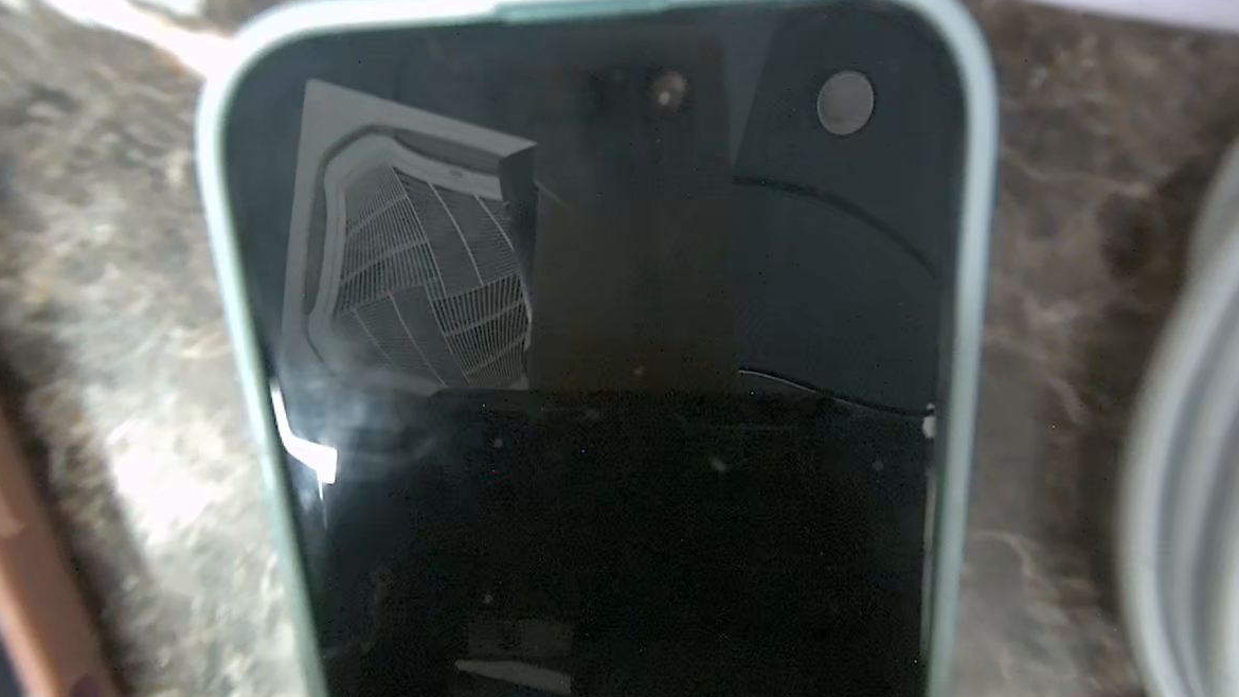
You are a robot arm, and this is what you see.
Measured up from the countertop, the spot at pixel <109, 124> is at 0.0 cm.
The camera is 9.2 cm above the countertop.
